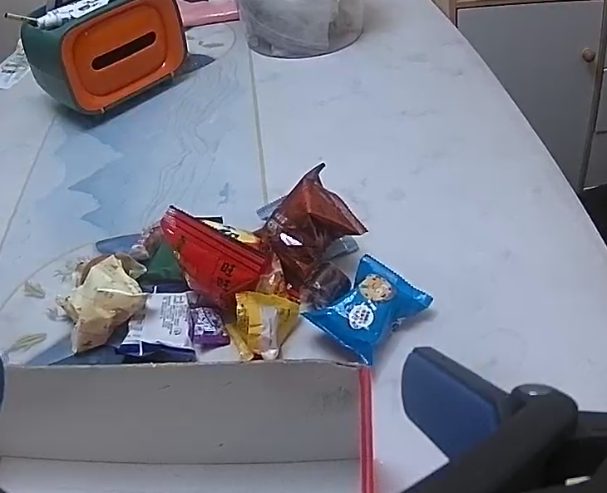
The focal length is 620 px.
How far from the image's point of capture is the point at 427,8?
960 mm

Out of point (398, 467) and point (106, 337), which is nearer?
point (398, 467)

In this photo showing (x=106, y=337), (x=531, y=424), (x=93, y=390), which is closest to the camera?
(x=531, y=424)

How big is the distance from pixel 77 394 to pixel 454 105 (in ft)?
1.825

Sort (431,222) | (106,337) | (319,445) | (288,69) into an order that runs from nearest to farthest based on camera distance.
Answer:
(319,445) < (106,337) < (431,222) < (288,69)

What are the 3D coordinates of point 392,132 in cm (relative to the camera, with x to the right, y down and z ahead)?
(10.4, -12.8, 69.7)

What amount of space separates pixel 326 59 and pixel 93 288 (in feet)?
1.704

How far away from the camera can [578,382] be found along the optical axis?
1.412 ft

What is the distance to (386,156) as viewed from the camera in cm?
66.6

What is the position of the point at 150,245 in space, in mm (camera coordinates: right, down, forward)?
(-146, 0, 581)

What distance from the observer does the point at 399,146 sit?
67.8 centimetres

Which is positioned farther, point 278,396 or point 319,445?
point 319,445

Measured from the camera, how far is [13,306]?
21.55 inches

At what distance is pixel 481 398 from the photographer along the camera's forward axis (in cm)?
10.2

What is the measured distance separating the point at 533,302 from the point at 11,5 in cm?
116.9

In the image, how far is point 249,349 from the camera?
46.9 centimetres

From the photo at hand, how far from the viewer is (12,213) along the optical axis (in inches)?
26.03

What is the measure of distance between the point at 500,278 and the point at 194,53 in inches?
24.34

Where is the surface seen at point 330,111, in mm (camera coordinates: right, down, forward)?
(35, -164, 748)

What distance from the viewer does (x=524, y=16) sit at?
93.0 centimetres

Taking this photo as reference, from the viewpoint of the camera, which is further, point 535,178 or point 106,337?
point 535,178

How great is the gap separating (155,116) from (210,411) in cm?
51.3

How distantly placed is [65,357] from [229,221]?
210 millimetres
